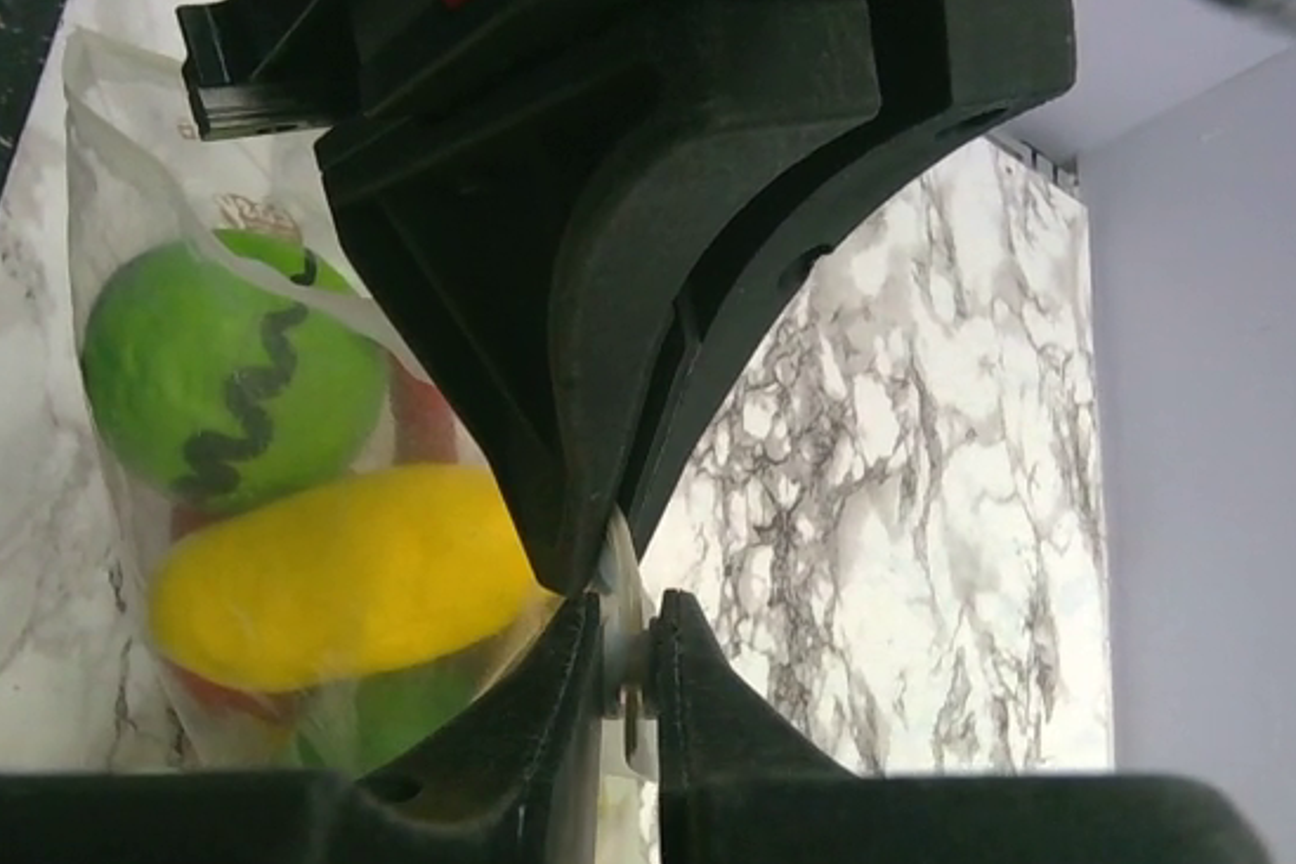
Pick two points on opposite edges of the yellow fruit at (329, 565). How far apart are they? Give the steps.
Actual size ≈ 5.1 cm
Opposite edges: (305, 492), (366, 675)
Size in the image = √((366 - 305)² + (675 - 492)²) = 193 px
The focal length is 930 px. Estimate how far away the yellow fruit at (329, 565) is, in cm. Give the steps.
Distance = focal length × actual size / size in the image = 930 × 5.1 / 193 = 24.6 cm
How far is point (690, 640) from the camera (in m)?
0.116
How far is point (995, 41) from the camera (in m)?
0.088
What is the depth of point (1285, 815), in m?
0.580
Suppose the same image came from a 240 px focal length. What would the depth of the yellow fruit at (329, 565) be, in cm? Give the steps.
Distance = focal length × actual size / size in the image = 240 × 5.1 / 193 = 6.3 cm
